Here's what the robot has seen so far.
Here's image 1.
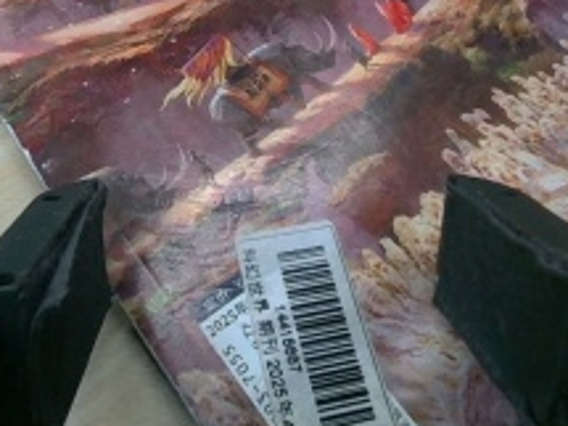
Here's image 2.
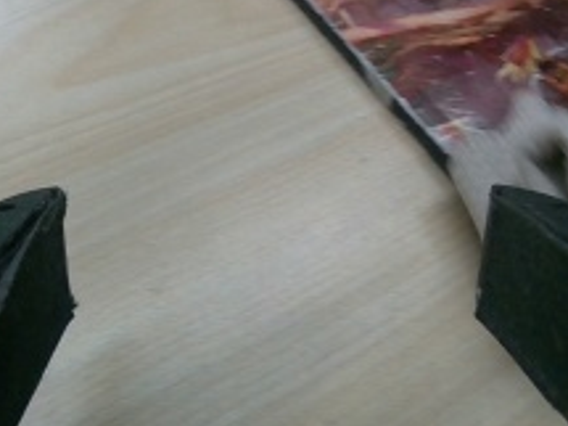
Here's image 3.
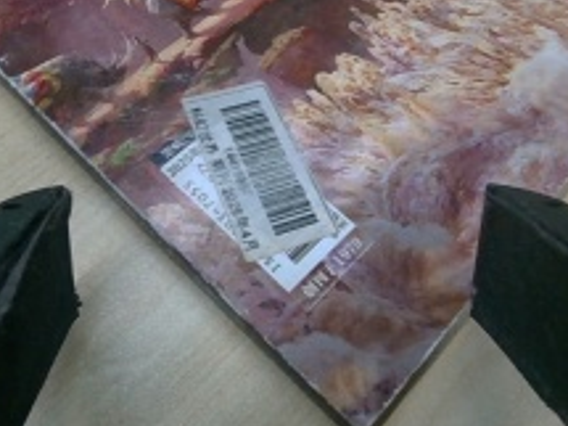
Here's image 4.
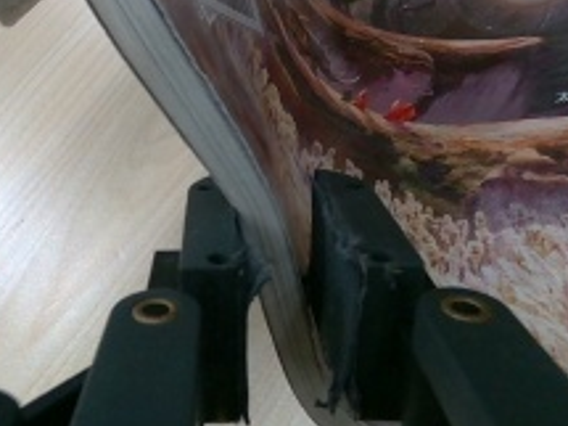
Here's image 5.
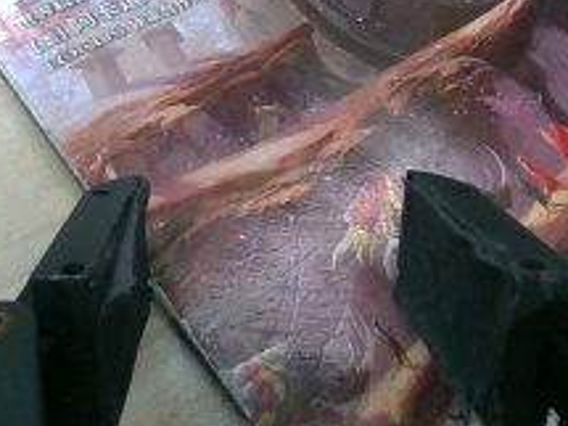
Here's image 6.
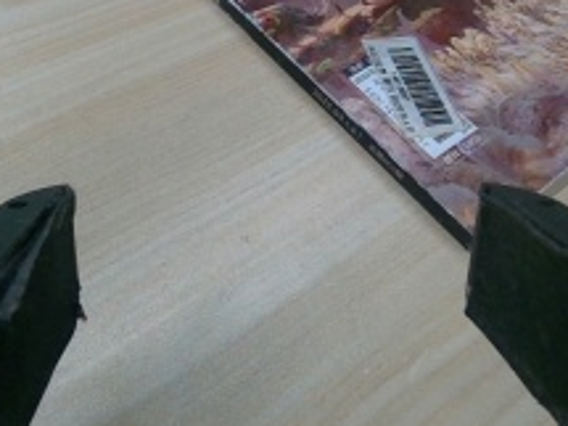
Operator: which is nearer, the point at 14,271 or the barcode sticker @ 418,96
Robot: the point at 14,271
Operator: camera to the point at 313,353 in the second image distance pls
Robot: approximately 0.130m
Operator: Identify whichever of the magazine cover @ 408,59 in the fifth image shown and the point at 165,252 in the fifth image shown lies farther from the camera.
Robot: the magazine cover @ 408,59 in the fifth image shown
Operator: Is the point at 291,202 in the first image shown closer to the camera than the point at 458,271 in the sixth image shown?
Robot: yes
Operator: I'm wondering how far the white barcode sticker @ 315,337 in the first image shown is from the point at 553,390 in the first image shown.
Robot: approximately 0.034m
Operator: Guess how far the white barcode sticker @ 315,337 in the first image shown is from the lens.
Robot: approximately 0.093m
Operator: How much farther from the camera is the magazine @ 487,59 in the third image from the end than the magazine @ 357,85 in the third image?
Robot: 0.043m
